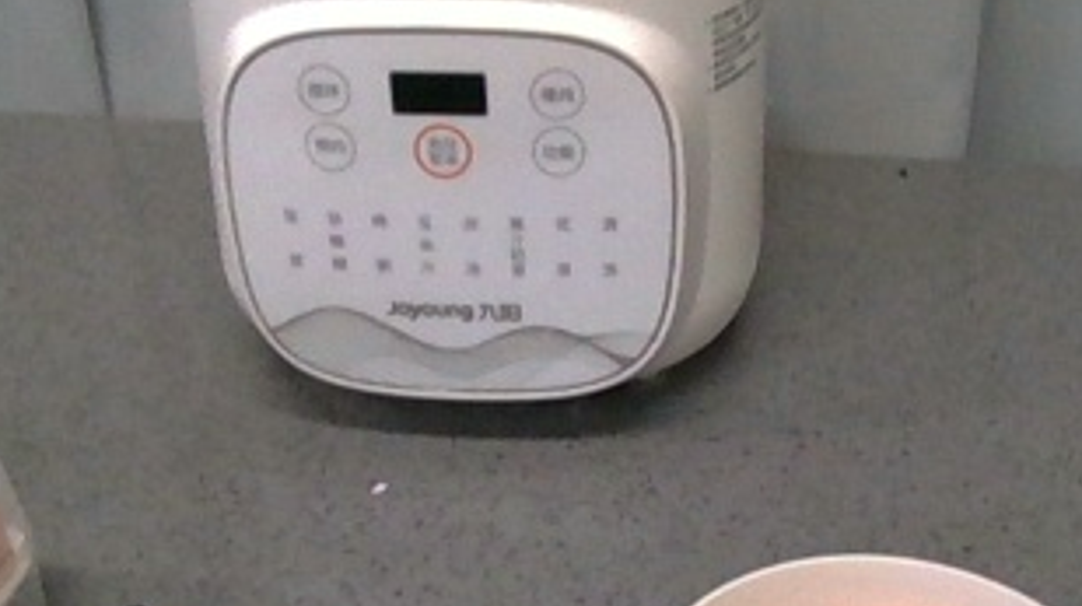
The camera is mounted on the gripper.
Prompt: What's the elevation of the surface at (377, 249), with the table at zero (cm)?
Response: 8.1 centimetres

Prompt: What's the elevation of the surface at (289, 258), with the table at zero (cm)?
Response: 7.6 centimetres

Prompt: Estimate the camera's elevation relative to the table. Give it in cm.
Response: 28.6 centimetres

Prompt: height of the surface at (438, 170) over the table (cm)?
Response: 10.9 centimetres

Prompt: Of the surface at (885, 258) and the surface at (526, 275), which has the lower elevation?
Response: the surface at (885, 258)

